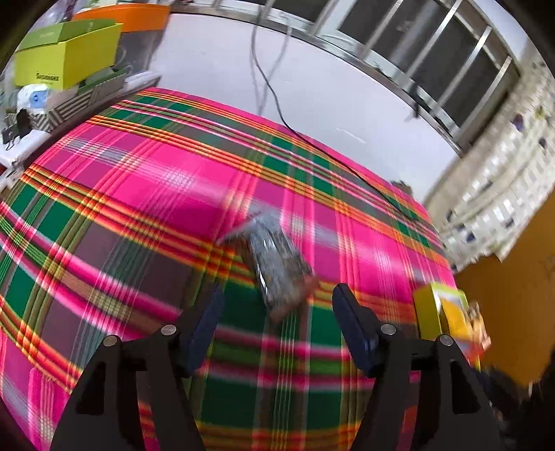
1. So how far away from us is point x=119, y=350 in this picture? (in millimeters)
Looks like 53 millimeters.
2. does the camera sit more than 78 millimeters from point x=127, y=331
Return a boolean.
true
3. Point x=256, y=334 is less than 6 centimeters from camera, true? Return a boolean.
false
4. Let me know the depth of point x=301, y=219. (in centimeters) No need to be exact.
It's roughly 24 centimeters from the lens.
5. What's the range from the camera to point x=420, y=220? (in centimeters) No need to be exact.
43 centimeters, roughly.
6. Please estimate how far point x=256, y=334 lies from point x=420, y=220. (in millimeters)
The distance is about 471 millimeters.
